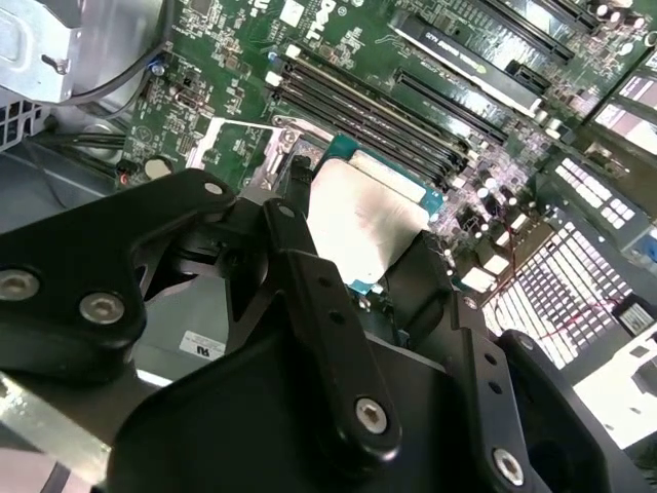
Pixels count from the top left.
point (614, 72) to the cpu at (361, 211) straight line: 24.0 cm
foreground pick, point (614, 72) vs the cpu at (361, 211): the cpu at (361, 211)
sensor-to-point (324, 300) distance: 8.1 cm
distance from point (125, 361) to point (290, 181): 8.1 cm
